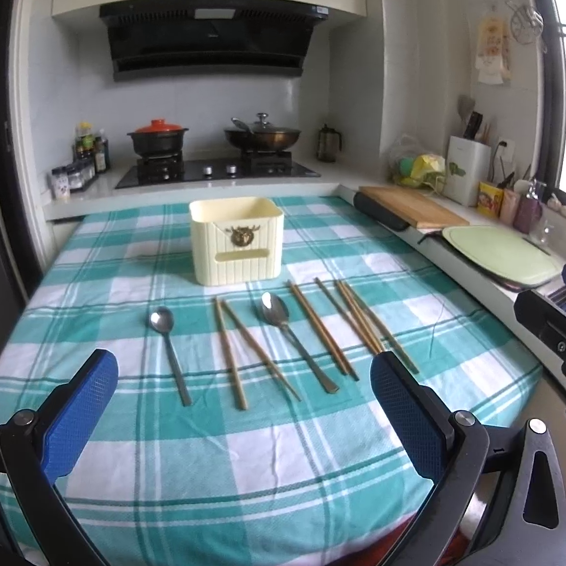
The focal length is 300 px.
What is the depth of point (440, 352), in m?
0.381
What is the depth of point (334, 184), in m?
1.012
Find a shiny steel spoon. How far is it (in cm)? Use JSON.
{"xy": [273, 308], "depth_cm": 46.8}
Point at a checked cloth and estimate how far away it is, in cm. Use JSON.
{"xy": [210, 487], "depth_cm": 23.4}
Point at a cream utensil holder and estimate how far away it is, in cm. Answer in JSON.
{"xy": [235, 235], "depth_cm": 50.9}
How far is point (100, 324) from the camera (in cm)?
45.1
